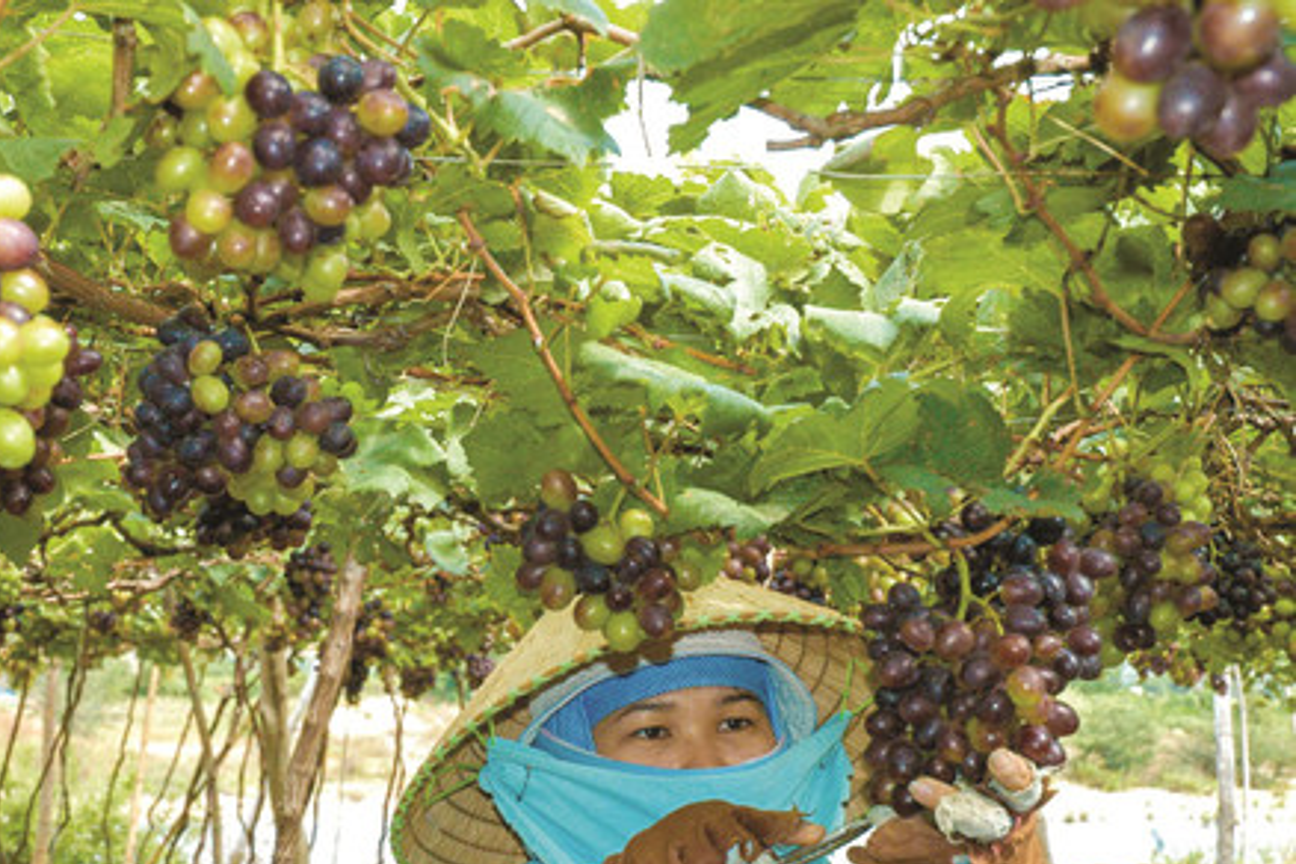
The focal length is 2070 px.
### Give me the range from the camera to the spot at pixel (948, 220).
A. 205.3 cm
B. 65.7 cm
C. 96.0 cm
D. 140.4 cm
D

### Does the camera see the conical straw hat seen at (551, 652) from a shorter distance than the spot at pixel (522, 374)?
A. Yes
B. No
B

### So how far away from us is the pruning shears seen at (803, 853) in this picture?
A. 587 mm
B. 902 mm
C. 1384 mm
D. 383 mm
C

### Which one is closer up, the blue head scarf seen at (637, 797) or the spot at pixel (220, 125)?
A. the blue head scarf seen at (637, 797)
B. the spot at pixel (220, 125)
B

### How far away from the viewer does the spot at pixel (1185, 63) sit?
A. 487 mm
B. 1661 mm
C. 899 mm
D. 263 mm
C

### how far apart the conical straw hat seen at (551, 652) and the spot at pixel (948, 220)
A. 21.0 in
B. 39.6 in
A

